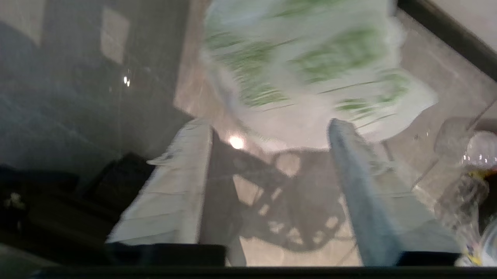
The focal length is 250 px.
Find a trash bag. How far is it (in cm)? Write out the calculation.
Position in the image: (270, 78)
Opposite edges: (207, 75), (410, 75)
Apparent span = 410 - 207 = 203 px
True span: about 33.1 cm
Depth = focal length * true span / apparent span = 250 * 33.1 / 203 = 40.8 cm
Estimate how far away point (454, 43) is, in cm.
39.5
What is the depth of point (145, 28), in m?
0.382
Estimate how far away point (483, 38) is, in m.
0.394
